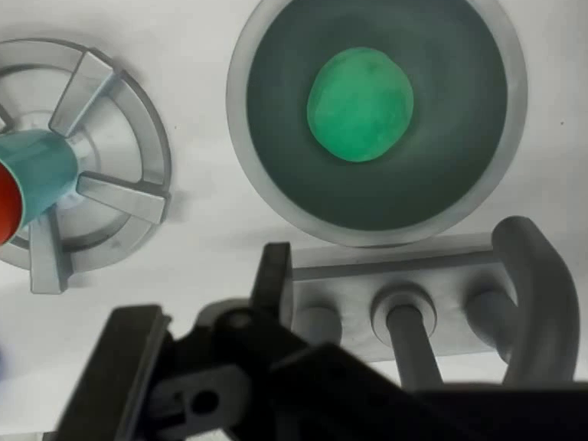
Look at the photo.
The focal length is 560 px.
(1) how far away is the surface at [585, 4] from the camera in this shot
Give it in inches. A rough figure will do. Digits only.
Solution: 11
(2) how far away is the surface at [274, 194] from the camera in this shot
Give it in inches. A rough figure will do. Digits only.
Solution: 13
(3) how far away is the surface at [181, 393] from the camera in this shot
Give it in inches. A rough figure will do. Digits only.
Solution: 4
